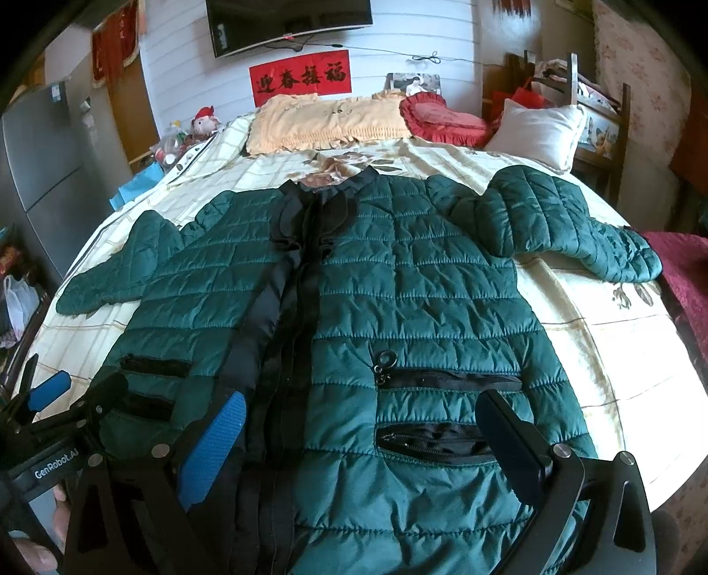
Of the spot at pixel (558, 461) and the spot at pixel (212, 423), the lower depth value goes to the spot at pixel (558, 461).
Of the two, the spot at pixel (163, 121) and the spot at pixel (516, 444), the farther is the spot at pixel (163, 121).
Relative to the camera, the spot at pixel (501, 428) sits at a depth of 8 cm.
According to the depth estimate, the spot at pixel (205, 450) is 7 cm from the camera.
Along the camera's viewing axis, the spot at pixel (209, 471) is 7 cm out.
